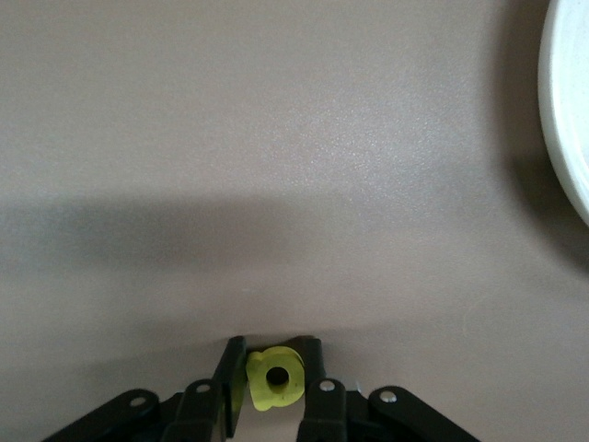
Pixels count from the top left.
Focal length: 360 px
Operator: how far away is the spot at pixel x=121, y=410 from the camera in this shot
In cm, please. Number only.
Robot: 10.4
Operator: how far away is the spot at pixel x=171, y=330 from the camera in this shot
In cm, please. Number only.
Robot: 15.6
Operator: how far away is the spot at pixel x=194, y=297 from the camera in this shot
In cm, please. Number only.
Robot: 15.5
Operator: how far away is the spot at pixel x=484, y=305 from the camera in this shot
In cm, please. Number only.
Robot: 16.9
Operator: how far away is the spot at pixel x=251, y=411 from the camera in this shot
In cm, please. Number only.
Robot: 16.2
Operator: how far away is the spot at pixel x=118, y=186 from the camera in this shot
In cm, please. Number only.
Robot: 14.8
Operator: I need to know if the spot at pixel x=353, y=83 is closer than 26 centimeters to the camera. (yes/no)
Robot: yes
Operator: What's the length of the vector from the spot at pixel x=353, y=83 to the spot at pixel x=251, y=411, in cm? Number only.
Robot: 15.3
